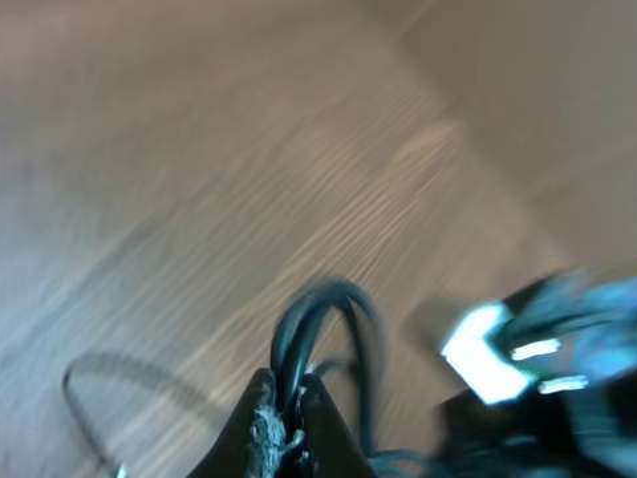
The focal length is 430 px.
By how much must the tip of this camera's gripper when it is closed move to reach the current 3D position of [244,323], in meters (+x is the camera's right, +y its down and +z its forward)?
(-0.064, 0.047, 0.314)

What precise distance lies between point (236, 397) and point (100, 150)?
10.28 inches

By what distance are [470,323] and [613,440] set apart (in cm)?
7.4

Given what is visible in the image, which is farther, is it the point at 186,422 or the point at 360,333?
the point at 360,333

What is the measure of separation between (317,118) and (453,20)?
0.347 m

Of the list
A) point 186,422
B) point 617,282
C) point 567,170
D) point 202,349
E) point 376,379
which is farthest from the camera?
point 617,282

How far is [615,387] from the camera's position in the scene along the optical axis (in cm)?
18.5

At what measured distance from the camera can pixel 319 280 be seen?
48.0 centimetres

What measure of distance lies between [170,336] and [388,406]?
0.806 feet

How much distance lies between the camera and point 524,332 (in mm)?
174

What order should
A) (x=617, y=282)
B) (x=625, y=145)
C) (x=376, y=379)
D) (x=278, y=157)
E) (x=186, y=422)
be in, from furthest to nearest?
(x=617, y=282), (x=625, y=145), (x=278, y=157), (x=376, y=379), (x=186, y=422)

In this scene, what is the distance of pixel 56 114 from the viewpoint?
38.3 centimetres

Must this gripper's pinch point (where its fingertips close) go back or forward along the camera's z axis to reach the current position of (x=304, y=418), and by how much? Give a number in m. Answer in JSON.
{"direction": "back", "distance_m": 0.024}

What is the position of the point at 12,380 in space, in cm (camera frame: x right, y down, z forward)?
(-21.6, 10.0, 29.0)

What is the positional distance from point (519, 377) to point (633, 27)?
2.262 ft

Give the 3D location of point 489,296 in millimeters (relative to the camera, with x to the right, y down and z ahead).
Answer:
(248, 85, 644)

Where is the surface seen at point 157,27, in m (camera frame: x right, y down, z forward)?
(-0.190, -0.249, 0.494)

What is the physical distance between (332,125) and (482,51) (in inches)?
13.26

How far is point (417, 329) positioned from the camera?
53.6 cm

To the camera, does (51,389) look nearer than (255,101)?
Yes

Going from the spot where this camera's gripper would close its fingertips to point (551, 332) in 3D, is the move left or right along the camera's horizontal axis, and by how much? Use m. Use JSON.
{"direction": "right", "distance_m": 0.100}

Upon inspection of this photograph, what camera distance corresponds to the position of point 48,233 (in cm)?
34.1

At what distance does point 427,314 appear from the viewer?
1.827 feet

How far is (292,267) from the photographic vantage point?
46.7 cm

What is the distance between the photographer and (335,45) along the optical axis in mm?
684

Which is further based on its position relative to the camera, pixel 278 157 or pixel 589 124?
pixel 589 124

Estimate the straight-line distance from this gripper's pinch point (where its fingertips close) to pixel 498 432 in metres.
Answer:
0.140
